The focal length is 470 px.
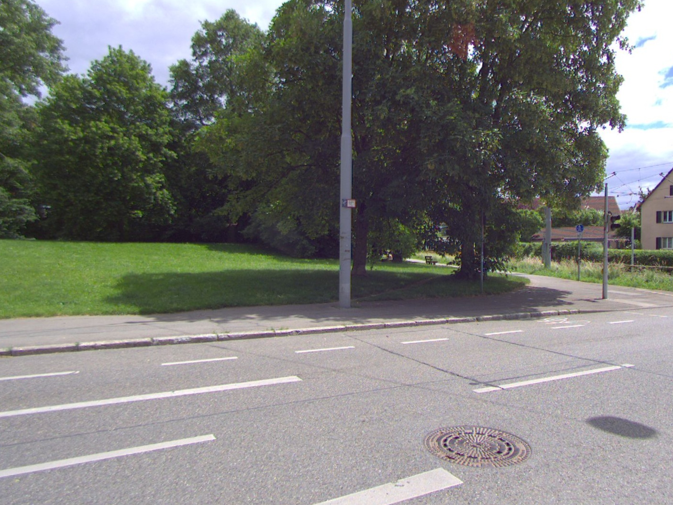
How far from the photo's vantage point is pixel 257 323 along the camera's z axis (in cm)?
946

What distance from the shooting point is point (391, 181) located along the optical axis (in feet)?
43.3

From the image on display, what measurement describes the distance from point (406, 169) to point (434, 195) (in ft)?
4.14

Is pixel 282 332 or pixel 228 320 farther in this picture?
pixel 228 320

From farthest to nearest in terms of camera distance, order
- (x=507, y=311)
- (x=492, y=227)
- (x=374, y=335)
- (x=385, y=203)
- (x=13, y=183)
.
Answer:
1. (x=13, y=183)
2. (x=492, y=227)
3. (x=385, y=203)
4. (x=507, y=311)
5. (x=374, y=335)

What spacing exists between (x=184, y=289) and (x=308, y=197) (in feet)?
15.3

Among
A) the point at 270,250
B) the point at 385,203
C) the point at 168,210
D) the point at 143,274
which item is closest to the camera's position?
the point at 385,203

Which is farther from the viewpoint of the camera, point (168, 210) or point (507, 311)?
point (168, 210)

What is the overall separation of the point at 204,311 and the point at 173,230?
3880 centimetres

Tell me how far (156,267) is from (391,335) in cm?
1313

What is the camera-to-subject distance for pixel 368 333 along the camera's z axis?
8790 mm

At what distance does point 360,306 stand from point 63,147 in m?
30.2

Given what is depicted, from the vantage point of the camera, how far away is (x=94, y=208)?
34523 mm

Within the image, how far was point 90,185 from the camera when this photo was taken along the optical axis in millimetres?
34298

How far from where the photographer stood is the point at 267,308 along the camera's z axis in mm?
11236

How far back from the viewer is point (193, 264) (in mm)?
21956

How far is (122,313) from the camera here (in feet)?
34.7

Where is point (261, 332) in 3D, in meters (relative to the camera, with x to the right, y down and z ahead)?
(-1.37, 1.44, 8.86)

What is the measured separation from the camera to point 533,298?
14278 millimetres

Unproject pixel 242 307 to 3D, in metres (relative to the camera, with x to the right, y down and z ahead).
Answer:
(-2.21, 1.24, 11.38)

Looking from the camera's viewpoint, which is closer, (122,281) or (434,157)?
(434,157)

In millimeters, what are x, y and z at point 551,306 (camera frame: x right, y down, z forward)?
(5974, 1435, 12658)

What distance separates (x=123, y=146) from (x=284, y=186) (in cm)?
1975
